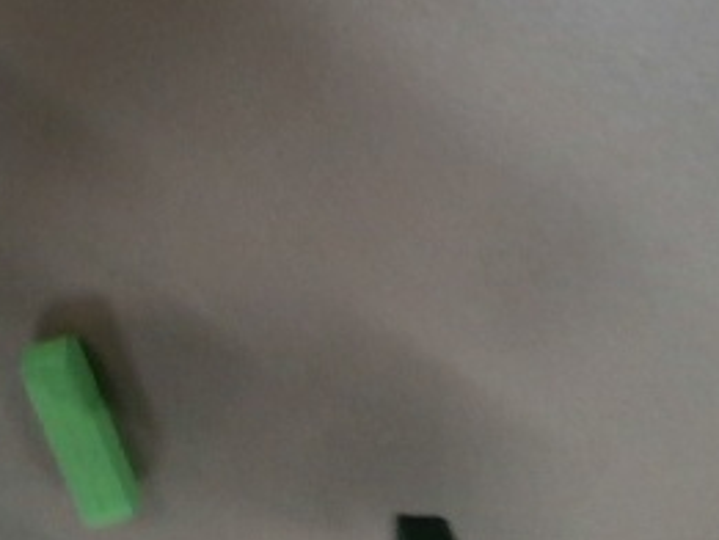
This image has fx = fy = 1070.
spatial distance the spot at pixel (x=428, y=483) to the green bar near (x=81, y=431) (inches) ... 2.3
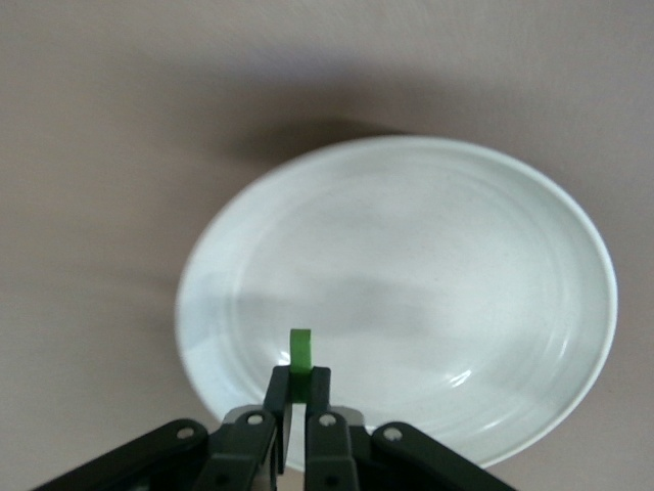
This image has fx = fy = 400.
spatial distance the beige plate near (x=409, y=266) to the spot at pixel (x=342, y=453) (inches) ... 4.0
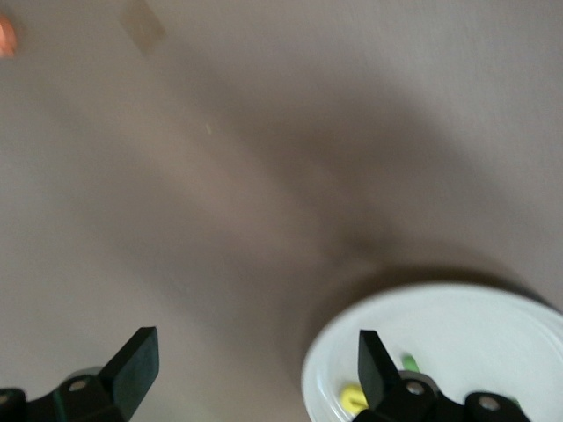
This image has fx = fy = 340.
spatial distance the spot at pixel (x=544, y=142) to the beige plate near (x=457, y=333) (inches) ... 5.2
